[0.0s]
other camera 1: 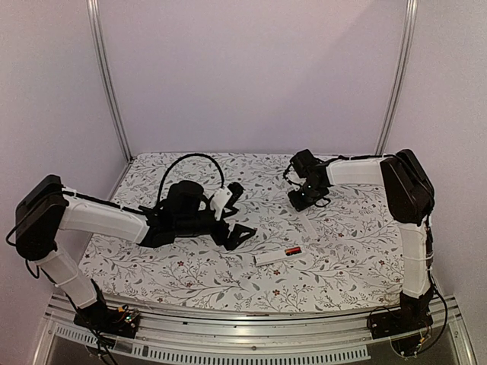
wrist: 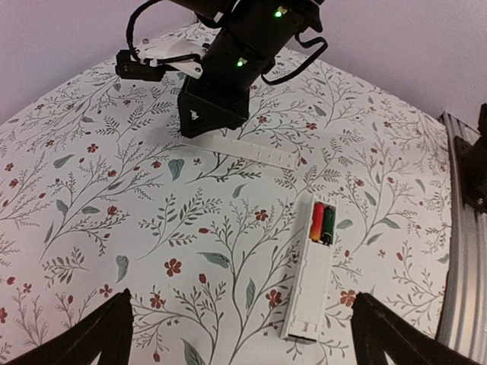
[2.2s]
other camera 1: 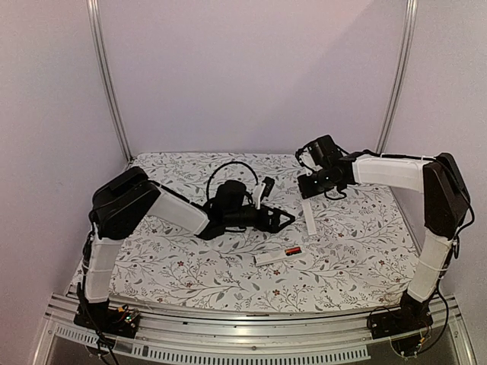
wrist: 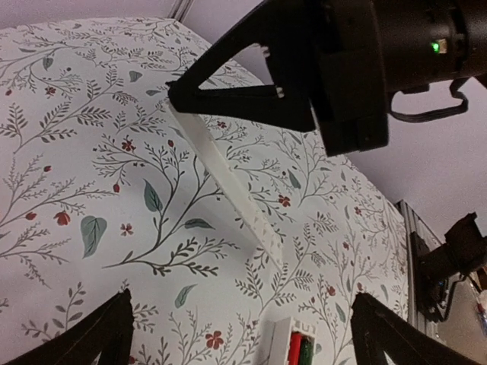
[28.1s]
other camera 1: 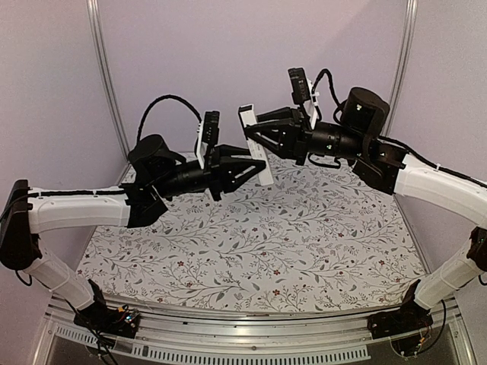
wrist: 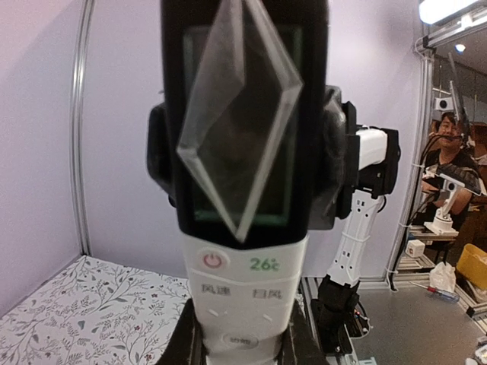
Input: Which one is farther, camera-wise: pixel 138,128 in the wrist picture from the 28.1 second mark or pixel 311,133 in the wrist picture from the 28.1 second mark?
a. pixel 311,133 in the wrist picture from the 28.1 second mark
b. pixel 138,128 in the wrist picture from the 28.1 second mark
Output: b
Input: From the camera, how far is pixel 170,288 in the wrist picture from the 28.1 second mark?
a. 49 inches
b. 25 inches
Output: b
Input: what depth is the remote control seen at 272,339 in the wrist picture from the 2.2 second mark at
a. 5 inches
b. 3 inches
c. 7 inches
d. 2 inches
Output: c
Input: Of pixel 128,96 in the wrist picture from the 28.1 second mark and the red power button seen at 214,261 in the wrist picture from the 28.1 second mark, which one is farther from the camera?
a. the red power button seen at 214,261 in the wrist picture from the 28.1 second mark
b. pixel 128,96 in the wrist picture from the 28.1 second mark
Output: b
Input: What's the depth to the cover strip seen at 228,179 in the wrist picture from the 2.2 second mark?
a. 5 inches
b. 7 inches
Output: b
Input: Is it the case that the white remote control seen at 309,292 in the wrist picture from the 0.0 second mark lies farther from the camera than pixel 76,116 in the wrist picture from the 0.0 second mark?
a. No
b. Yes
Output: a
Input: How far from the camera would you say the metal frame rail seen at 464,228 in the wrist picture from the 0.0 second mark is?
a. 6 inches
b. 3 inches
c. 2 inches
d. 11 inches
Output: d
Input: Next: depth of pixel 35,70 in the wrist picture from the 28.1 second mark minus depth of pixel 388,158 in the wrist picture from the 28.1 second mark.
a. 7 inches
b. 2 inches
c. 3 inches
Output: c
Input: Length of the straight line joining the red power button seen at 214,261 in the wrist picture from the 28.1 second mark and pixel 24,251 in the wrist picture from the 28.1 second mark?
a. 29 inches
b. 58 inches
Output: a
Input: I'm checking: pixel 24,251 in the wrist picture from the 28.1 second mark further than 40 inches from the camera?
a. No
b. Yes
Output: a
